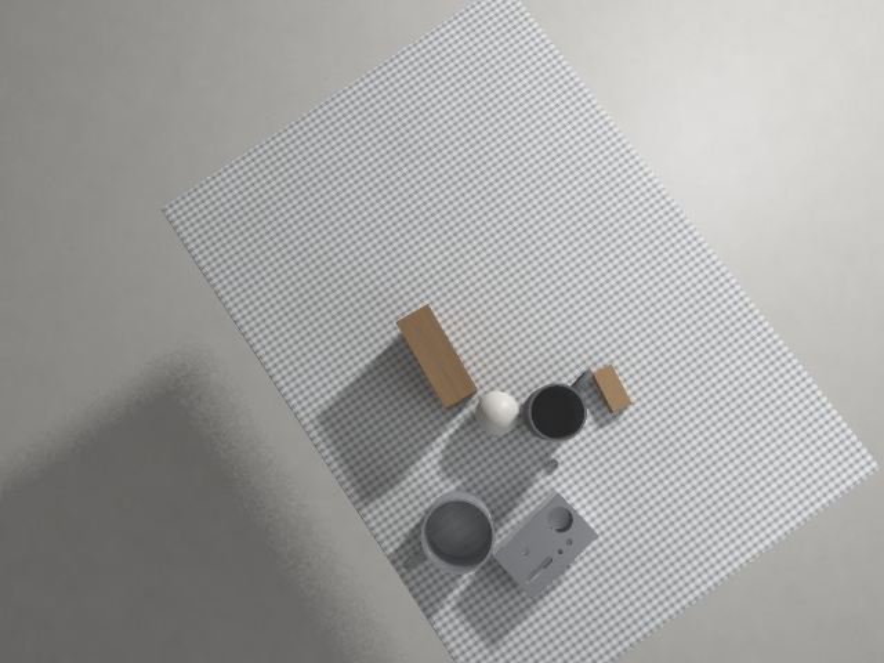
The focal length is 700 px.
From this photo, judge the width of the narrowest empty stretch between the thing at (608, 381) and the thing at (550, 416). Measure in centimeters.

1.5 centimeters

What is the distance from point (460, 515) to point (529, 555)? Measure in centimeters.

10.4 centimeters

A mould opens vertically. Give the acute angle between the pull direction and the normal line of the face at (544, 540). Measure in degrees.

0 deg

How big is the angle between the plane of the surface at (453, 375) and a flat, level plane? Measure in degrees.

0 deg

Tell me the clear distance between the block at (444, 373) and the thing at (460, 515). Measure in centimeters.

10.6 centimeters

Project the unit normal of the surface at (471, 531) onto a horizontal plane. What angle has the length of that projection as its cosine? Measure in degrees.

90 deg

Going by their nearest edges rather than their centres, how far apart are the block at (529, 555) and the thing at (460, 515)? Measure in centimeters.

1.1 centimeters

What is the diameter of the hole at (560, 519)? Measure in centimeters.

3.1 centimeters

